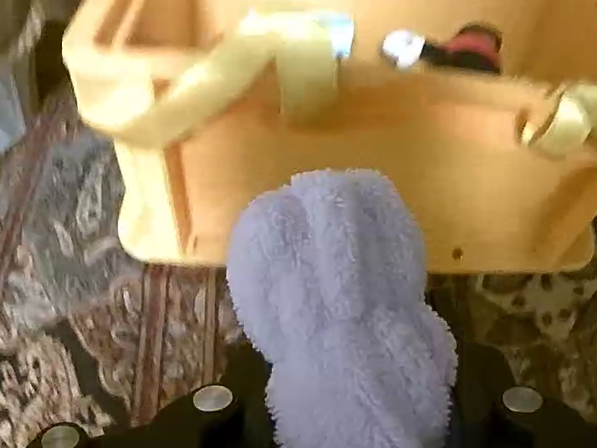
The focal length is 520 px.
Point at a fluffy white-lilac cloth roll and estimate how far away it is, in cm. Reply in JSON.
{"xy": [339, 358], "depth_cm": 7.8}
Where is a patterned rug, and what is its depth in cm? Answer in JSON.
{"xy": [22, 342], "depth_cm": 22.3}
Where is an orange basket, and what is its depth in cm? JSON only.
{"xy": [373, 99], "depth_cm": 18.5}
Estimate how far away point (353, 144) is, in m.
0.217
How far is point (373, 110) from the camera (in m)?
0.191
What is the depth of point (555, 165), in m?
0.237
